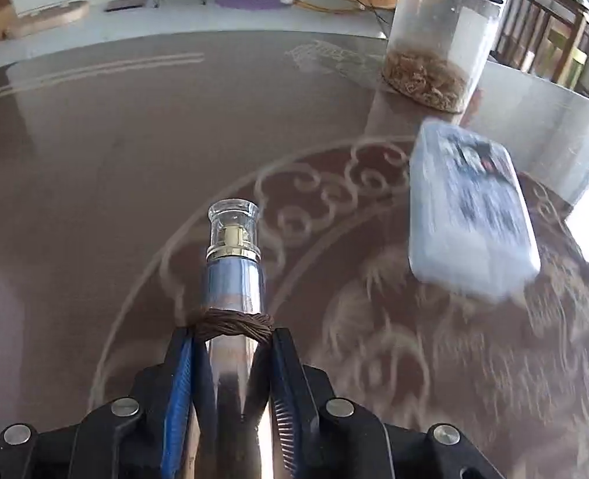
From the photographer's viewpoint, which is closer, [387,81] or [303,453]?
[303,453]

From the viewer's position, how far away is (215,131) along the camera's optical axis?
20.7cm

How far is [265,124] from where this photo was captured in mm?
217

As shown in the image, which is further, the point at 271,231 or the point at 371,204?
the point at 371,204

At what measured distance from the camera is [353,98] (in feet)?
0.833

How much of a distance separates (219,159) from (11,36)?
102.25 inches

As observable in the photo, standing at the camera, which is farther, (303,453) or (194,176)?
(194,176)

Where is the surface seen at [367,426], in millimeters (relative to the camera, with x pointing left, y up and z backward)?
(-17, -39, -69)

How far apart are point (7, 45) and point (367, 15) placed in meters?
2.319

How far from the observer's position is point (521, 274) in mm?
143

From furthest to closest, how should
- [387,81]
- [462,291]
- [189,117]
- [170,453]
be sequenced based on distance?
[387,81], [189,117], [462,291], [170,453]

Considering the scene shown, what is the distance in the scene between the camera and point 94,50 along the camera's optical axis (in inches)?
10.73

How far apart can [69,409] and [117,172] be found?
126 millimetres

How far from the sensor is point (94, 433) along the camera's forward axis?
0.057 metres

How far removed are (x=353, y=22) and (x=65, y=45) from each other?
5.376 ft

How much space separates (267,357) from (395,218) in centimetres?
11.1

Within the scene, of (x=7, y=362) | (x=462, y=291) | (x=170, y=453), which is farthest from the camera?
(x=462, y=291)

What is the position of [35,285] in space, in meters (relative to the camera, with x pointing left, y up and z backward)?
(0.114, -0.020, -0.128)

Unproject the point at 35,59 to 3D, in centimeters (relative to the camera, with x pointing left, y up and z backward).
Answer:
(25.4, 19.1, -26.3)

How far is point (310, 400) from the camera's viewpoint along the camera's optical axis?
0.255 feet

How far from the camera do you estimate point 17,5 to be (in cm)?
160.2

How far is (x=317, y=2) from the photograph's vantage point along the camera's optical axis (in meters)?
1.841

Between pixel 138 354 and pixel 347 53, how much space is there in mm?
312
